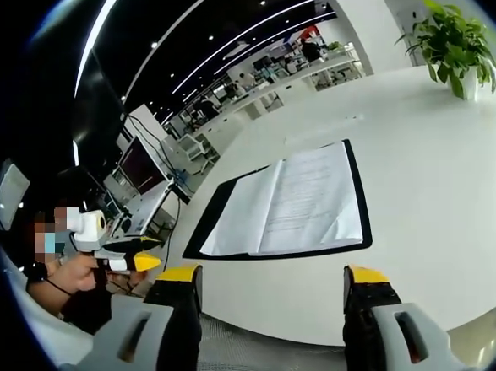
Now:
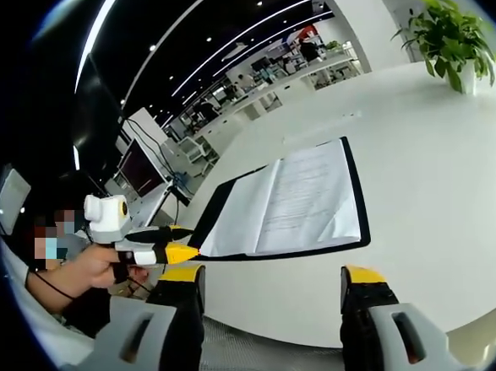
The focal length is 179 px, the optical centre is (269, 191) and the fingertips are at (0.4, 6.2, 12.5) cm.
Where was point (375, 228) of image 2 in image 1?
[377, 230]
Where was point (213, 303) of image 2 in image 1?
[213, 302]
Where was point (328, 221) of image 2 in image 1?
[331, 223]
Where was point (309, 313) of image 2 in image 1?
[311, 312]
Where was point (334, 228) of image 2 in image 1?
[337, 230]
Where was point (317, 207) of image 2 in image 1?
[320, 208]
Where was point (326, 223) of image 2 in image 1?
[329, 224]
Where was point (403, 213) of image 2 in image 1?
[404, 216]
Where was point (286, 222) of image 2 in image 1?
[288, 223]
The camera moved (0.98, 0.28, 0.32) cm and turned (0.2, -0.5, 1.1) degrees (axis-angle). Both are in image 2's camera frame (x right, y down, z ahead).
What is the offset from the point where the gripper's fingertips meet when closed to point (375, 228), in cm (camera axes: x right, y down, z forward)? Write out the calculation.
In image 1: (377, 230)
Lens distortion: too large to triangulate
Estimated depth ≈ 22.6 cm
Right of the camera ≈ 15.7 cm
Down from the camera ≈ 5.4 cm
From the fingertips = (right, down, depth) - fingertips = (15.7, 5.4, 22.6) - (0.4, 6.2, 12.5) = (15.3, -0.8, 10.1) cm
Would the fingertips close on that exact spot? no
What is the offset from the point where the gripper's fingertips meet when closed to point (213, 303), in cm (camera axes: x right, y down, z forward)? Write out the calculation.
In image 1: (213, 302)
Lens distortion: too large to triangulate
Estimated depth ≈ 28.2 cm
Right of the camera ≈ -10.8 cm
Down from the camera ≈ 21.7 cm
From the fingertips = (right, down, depth) - fingertips = (-10.8, 21.7, 28.2) - (0.4, 6.2, 12.5) = (-11.2, 15.5, 15.7) cm
Would the fingertips close on that exact spot? no
